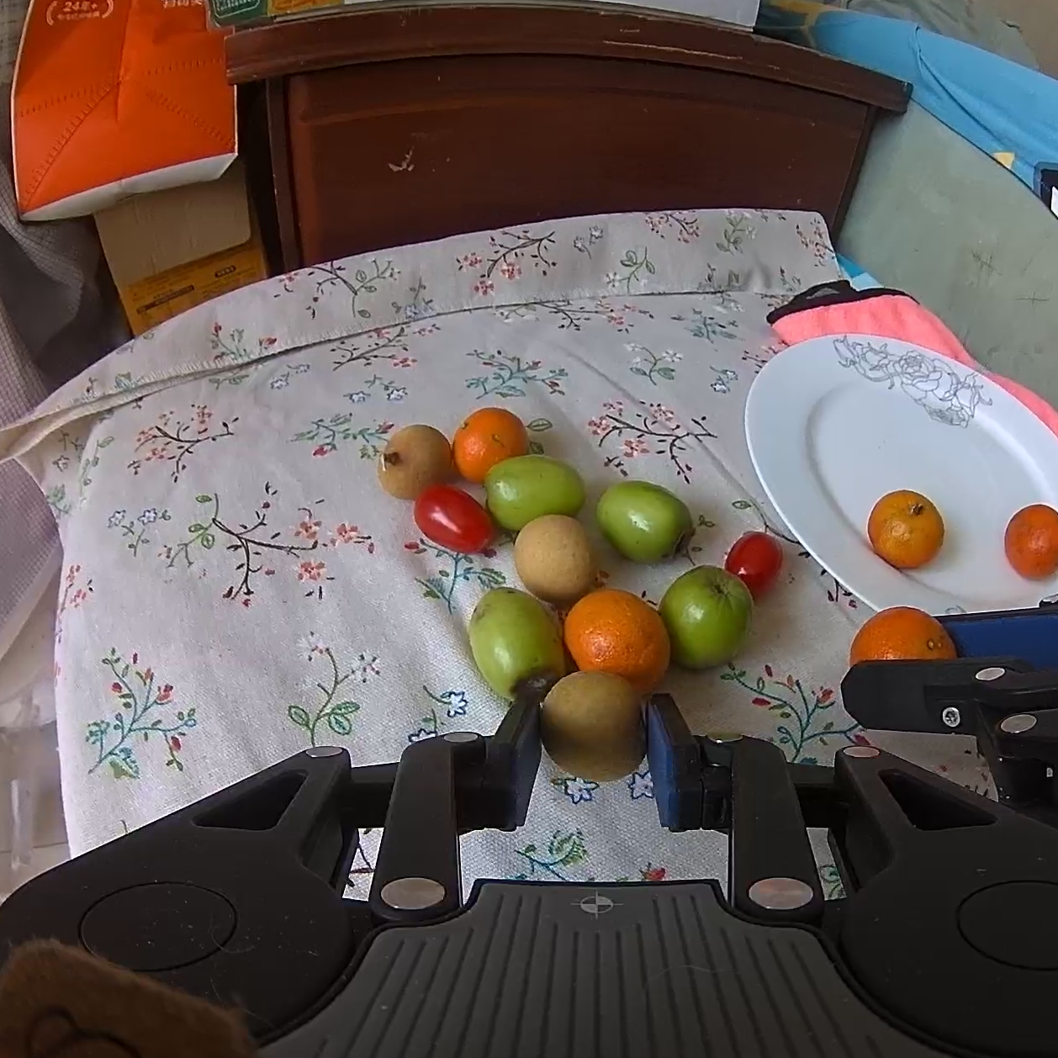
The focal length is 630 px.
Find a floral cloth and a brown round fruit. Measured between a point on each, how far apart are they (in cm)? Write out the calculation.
Floral cloth: at (261, 568), depth ≈ 20.8 cm
Brown round fruit: at (592, 723), depth ≈ 13.8 cm
Gap across the image ≈ 12.7 cm
Depth gap = 20.8 - 13.8 = 7.0 cm
Distance = √(gap across the image² + depth gap²) = √(12.7² + 7.0²) = 14.5 cm
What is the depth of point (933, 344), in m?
0.332
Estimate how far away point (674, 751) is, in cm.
10.9
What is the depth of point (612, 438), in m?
0.270
